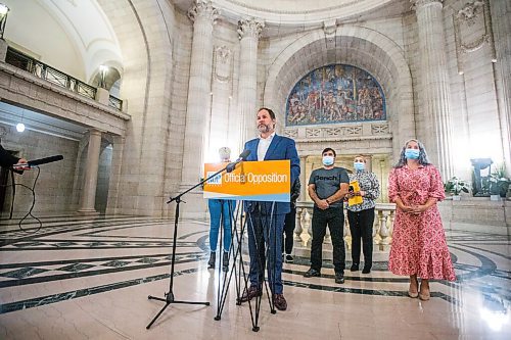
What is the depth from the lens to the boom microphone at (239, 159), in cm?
175.2
